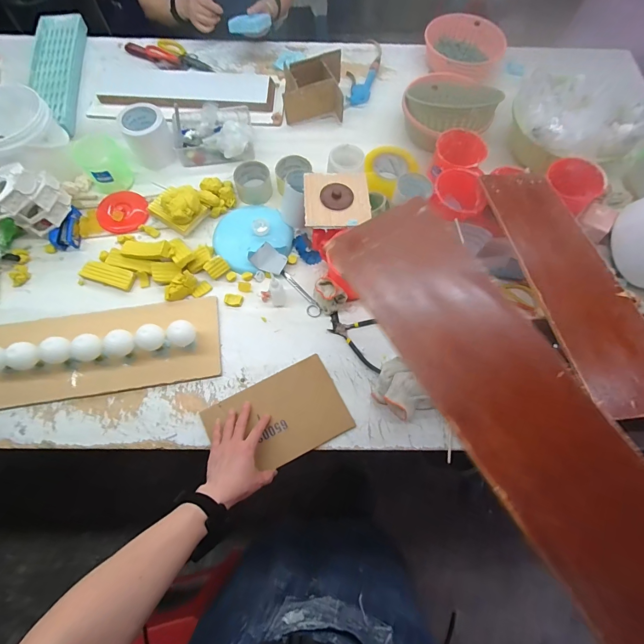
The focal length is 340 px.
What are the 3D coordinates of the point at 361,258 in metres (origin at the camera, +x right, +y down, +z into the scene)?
(0.047, -0.076, 0.409)

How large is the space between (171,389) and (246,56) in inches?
39.79

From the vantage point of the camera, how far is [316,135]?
0.95 m

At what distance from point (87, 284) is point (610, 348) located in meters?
1.00

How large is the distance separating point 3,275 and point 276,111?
2.577 ft

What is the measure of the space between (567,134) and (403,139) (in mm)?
395

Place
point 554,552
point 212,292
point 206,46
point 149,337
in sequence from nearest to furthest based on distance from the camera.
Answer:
1. point 554,552
2. point 149,337
3. point 212,292
4. point 206,46

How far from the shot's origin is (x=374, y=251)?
41.4 centimetres

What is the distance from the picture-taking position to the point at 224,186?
2.699 ft

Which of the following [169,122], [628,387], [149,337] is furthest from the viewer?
[169,122]

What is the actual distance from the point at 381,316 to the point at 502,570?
1289 millimetres

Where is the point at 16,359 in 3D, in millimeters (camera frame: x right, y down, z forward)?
(-553, 69, 616)

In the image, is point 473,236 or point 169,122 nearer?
point 473,236

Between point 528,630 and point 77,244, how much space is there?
181.5 cm

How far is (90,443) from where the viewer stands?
0.64 metres

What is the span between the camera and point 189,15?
1004 millimetres

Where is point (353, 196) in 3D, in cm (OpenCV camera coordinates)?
(6.5, -26.1, 71.0)

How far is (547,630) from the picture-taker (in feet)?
3.83

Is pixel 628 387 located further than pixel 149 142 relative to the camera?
No

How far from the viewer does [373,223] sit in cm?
42.7

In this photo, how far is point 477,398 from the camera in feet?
1.18

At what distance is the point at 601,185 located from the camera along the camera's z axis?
75.7 cm

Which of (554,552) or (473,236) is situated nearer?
(554,552)
